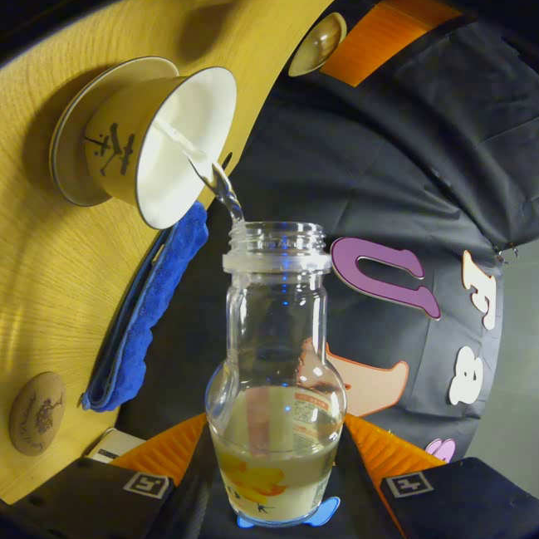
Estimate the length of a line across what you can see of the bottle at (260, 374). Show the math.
Actual size ≈ 5.2 cm
Endpoints: (213, 374), (337, 374)
Size in the image = 337 − 213 = 124 px
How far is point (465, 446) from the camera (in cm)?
70.4
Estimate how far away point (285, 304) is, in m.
0.09
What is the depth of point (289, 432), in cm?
9.0
